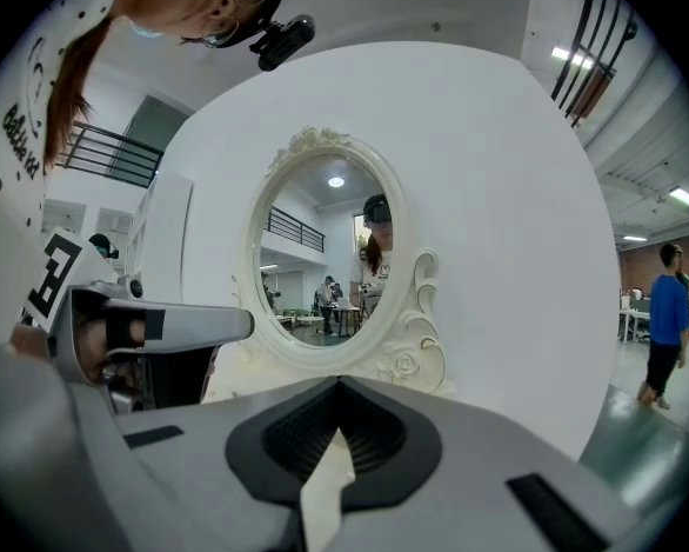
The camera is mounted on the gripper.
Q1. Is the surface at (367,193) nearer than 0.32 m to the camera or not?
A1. no

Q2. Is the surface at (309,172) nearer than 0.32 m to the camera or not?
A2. no

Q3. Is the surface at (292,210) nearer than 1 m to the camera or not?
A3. yes

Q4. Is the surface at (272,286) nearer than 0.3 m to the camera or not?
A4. no

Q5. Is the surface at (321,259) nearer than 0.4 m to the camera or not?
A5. no

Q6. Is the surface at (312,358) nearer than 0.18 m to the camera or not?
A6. no

